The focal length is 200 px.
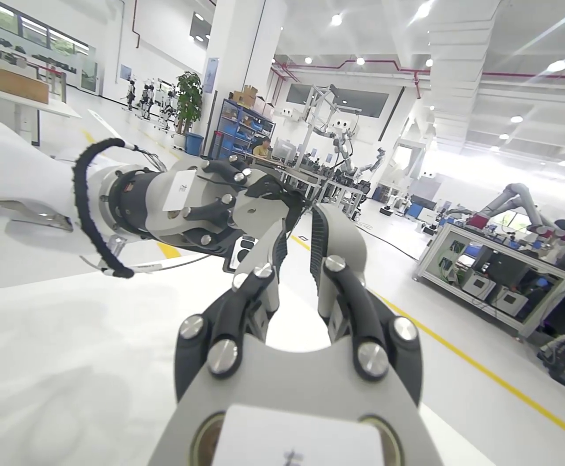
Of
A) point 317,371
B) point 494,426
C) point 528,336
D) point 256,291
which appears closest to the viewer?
point 317,371

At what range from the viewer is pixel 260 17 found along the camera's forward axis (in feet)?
14.698

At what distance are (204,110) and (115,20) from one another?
356.1cm

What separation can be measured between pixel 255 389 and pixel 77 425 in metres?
0.327

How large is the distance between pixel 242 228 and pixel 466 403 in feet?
6.434

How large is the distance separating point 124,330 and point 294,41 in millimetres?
7776

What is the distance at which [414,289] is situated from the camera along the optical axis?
2521 millimetres

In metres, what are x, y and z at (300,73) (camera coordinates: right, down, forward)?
(0.040, -4.890, 6.606)

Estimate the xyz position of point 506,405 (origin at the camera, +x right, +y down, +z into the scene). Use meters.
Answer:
(1.432, 1.294, 1.337)

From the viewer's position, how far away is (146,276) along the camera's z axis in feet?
1.378

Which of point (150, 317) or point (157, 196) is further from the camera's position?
point (150, 317)

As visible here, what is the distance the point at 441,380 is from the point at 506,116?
6772 millimetres

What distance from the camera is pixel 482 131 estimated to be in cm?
570.7

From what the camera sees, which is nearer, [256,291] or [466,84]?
[256,291]

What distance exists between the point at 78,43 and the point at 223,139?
4393 millimetres

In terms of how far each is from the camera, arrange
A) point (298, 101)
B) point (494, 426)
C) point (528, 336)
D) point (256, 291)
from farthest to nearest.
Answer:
point (298, 101)
point (528, 336)
point (494, 426)
point (256, 291)

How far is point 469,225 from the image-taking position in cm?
274.6

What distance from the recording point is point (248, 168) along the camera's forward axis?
0.166 m

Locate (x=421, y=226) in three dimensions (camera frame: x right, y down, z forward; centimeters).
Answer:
(369.4, 24.8, 593.9)

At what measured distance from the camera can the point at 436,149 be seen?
6.336 metres

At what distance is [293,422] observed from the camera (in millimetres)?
44

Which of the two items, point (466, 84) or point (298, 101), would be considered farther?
point (298, 101)

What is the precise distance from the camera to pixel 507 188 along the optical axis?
260.9cm
